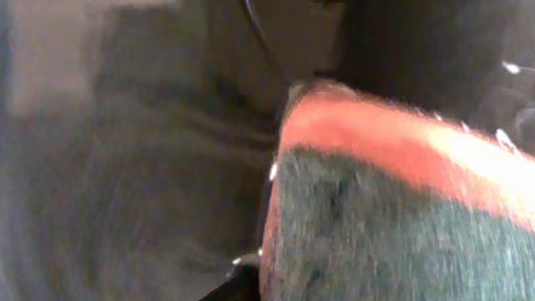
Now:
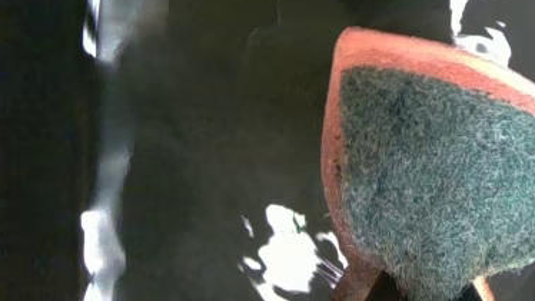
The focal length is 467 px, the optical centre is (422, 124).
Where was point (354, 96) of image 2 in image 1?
moved
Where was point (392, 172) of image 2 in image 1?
moved
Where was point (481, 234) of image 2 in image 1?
moved
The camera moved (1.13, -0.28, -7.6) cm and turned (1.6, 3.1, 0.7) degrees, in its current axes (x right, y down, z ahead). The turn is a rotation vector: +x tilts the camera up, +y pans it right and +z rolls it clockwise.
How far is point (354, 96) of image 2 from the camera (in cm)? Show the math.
Match in image 1: it moved, so can't triangulate
Estimated depth ~ 8.1 cm
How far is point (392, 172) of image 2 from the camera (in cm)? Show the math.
Match in image 1: it moved, so can't triangulate
Estimated depth ~ 8.0 cm
